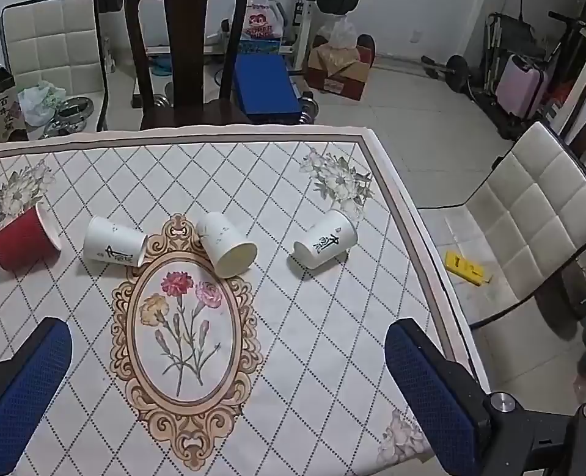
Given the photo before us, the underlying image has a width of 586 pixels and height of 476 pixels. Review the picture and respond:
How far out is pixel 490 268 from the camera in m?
1.100

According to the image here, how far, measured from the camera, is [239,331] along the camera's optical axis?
0.541 m

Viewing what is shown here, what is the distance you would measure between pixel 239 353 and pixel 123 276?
8.56 inches

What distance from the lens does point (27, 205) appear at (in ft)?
1.895

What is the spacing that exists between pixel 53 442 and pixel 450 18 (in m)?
3.350

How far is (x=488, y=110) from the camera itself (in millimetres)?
2581

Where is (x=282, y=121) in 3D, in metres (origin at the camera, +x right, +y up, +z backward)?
(-0.044, 0.565, -1.772)

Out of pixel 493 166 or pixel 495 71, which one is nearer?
pixel 493 166

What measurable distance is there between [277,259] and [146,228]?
0.746 ft

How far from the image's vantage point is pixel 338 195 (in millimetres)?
740

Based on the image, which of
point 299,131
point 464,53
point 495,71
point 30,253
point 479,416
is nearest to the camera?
point 479,416

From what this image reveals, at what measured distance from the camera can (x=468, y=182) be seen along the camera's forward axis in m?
2.048

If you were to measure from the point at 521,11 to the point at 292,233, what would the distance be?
3.329 metres

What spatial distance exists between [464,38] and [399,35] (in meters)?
0.653

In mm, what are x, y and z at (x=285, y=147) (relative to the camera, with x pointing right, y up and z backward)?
(-15, 193, -792)

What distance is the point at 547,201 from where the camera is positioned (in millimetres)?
949

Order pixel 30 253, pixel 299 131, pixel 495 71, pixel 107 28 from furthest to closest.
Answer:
pixel 495 71 → pixel 107 28 → pixel 299 131 → pixel 30 253

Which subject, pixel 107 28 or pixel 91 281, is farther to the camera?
pixel 107 28

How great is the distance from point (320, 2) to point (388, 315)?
196.8cm

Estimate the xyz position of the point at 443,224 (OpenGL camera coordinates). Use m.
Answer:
(0.505, 0.039, -1.186)

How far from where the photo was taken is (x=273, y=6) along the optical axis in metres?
1.991

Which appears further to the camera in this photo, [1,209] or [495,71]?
[495,71]

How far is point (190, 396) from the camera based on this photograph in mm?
469
